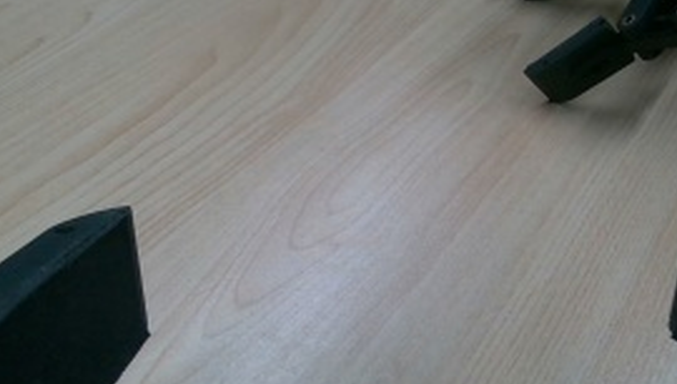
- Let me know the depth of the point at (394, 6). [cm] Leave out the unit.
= 31.9
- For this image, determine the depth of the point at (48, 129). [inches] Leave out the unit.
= 10.4
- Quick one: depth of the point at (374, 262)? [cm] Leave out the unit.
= 19.9
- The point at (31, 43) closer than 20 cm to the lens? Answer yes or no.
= no
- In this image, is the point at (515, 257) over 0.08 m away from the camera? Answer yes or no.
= yes
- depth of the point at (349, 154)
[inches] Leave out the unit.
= 9.3
